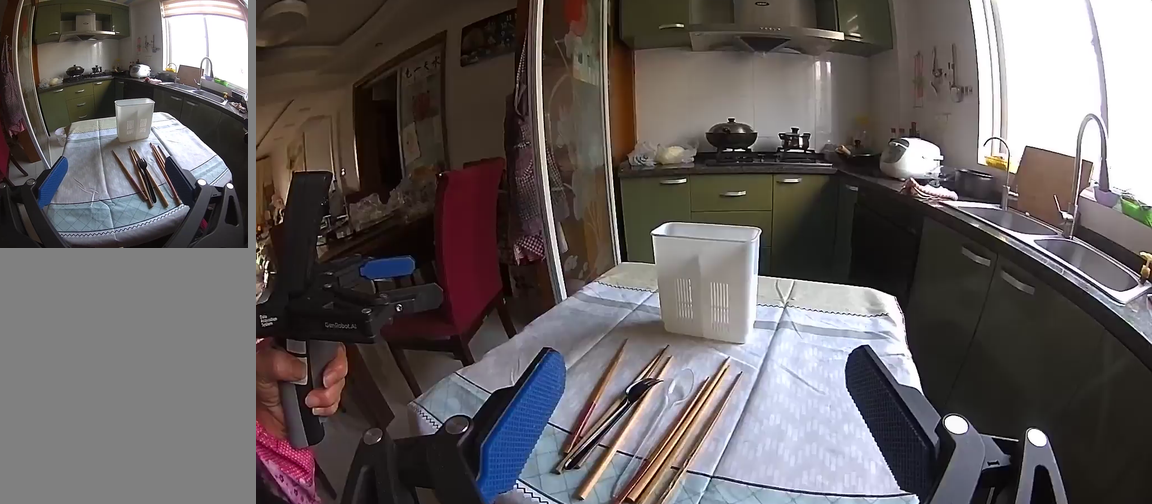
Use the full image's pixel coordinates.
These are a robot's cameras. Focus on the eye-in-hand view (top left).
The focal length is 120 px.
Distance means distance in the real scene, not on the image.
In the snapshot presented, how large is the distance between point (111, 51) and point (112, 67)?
37.5cm

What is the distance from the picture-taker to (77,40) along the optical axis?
161.5 cm

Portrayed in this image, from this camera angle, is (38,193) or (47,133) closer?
(38,193)

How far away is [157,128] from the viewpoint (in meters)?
0.564

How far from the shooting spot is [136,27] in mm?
1695

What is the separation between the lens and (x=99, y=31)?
144.9 cm

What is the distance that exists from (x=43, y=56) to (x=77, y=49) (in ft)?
2.197

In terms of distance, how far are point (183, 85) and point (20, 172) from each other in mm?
2377

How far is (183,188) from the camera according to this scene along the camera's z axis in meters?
0.066

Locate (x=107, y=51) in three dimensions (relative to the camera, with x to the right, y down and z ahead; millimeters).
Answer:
(-325, -1528, 2110)

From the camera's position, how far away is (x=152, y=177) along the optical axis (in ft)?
1.048

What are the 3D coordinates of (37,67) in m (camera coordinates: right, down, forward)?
(-1.478, -0.994, 1.463)

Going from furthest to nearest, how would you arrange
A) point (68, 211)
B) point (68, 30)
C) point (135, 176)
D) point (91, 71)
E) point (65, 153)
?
point (91, 71), point (68, 30), point (65, 153), point (135, 176), point (68, 211)

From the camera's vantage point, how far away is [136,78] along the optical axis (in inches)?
62.27

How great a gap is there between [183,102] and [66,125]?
5.581 ft

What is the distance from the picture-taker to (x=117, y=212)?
0.223 meters

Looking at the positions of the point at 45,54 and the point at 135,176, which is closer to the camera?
the point at 135,176
